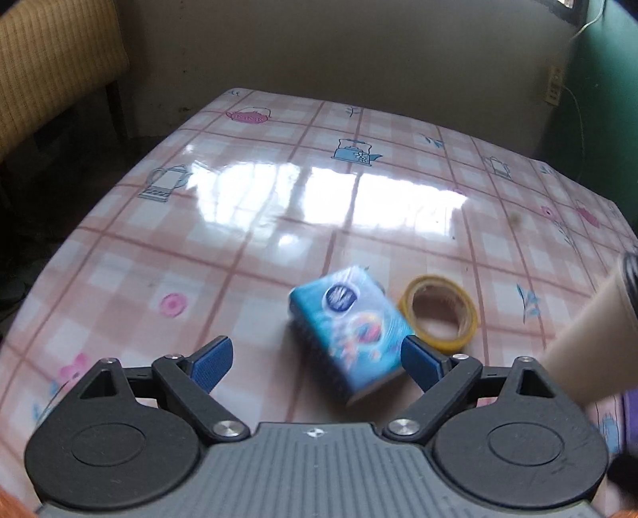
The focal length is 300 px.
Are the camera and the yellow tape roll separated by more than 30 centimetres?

no

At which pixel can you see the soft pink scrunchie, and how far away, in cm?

soft pink scrunchie not found

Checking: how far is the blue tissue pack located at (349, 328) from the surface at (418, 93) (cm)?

99.7 centimetres

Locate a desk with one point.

(247, 255)

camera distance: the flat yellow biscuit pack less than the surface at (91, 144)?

not in the image

